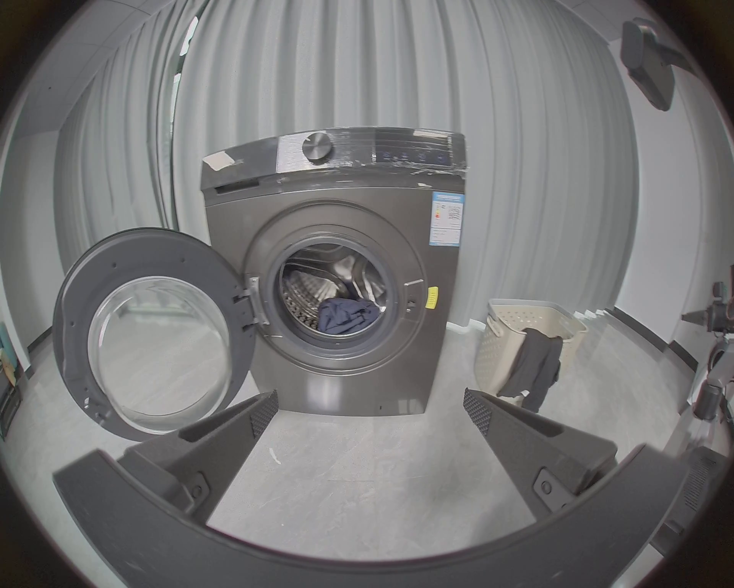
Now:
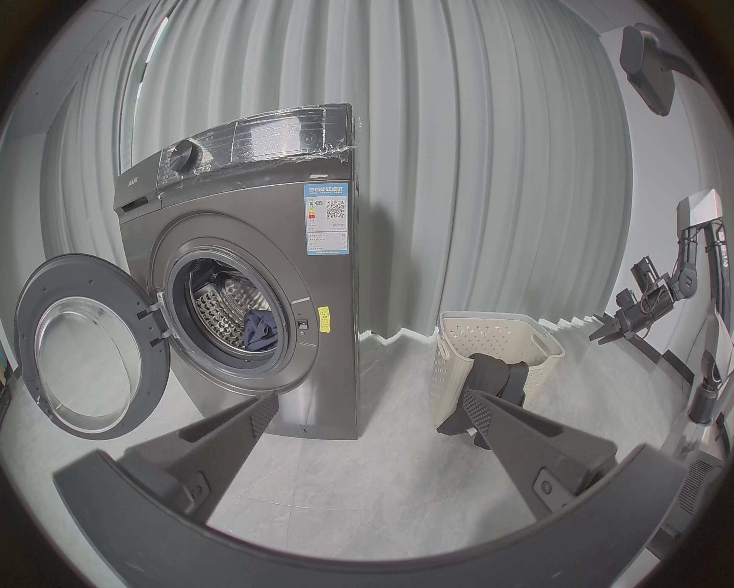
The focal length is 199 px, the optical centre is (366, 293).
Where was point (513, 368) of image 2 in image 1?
[553, 341]
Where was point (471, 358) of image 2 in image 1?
[524, 332]
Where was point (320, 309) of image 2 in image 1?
[430, 289]
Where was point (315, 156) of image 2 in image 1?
[444, 172]
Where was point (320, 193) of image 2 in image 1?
[445, 200]
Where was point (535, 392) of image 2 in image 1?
[565, 365]
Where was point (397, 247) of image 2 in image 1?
hidden
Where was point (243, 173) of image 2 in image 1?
[381, 174]
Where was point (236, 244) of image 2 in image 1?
[363, 232]
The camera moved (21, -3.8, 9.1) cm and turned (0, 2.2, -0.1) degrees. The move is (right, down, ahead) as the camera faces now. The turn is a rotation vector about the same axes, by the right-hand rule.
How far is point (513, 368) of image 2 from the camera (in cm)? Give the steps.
Same point in image 1: (553, 341)
Lens distortion: too large to triangulate
Depth by eye ≈ 42.2 cm
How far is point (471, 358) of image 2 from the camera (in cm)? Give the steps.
Same point in image 1: (524, 332)
Lens distortion: too large to triangulate
Depth by eye ≈ 44.7 cm
